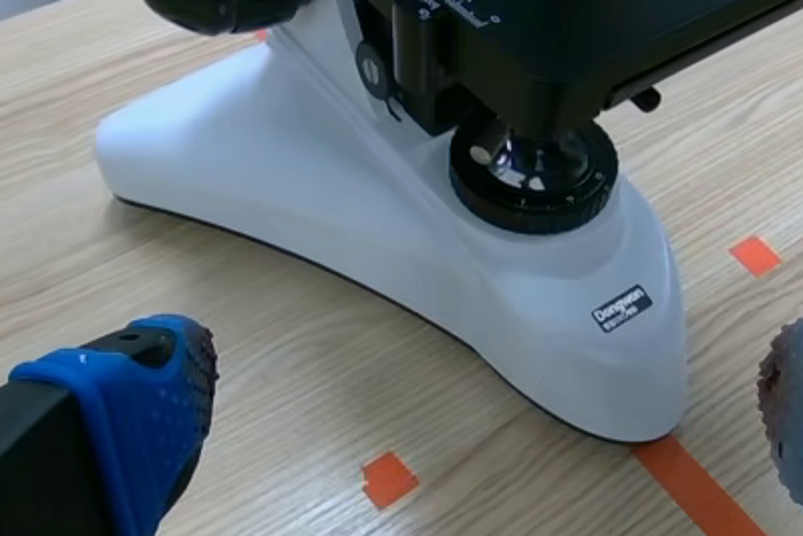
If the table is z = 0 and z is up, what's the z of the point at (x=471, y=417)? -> 0.0 cm
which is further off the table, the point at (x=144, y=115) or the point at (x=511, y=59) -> the point at (x=511, y=59)
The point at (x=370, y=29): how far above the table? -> 12.9 cm
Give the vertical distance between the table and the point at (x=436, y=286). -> 4.0 cm
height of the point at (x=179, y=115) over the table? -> 5.1 cm
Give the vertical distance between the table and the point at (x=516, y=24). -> 18.4 cm
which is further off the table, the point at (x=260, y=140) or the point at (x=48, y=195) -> the point at (x=260, y=140)
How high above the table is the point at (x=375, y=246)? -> 4.3 cm
